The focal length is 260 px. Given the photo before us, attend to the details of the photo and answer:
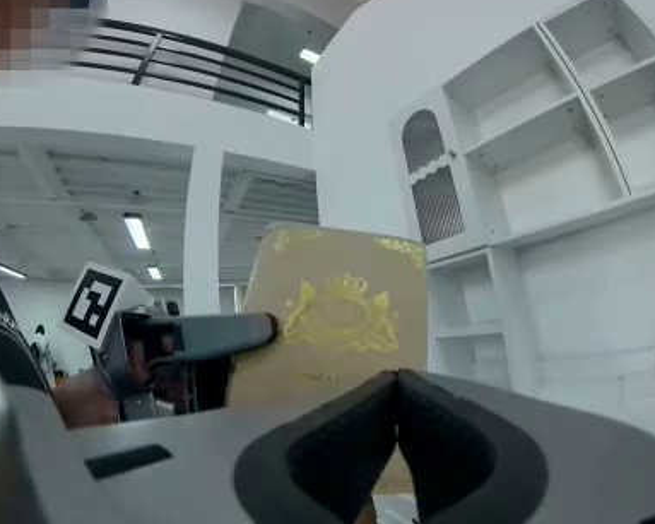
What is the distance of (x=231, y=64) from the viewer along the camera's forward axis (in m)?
2.248

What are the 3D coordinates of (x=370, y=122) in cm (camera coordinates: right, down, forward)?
(24.4, -91.0, 153.7)

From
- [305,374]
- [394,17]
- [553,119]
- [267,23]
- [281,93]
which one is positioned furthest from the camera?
[267,23]

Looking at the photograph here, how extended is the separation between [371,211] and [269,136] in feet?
3.911

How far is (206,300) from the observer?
1.621 m

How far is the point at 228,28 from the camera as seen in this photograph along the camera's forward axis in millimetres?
2417

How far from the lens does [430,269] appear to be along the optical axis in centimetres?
84.2

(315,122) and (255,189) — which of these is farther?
(255,189)

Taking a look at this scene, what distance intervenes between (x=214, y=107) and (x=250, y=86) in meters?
0.626

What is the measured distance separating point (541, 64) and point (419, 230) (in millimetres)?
795

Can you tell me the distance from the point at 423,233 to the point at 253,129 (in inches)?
69.62

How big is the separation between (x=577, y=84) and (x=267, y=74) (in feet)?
9.633

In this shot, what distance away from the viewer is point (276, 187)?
2518 mm

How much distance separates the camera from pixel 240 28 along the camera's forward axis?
316.3 centimetres

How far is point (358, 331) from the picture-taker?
0.211 meters

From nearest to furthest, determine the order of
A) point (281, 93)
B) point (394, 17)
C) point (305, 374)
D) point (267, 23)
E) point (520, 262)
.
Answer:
point (305, 374), point (520, 262), point (394, 17), point (281, 93), point (267, 23)

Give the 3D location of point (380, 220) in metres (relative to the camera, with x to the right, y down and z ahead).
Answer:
(0.295, -0.239, 1.430)

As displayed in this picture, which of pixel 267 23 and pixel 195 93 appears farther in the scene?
pixel 267 23

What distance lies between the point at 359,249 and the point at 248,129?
212.5cm

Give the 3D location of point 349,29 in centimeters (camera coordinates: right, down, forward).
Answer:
(7.5, -210.9, 187.6)

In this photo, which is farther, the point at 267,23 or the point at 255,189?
the point at 267,23

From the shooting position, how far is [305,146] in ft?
7.248

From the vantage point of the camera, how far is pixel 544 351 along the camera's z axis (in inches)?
25.87
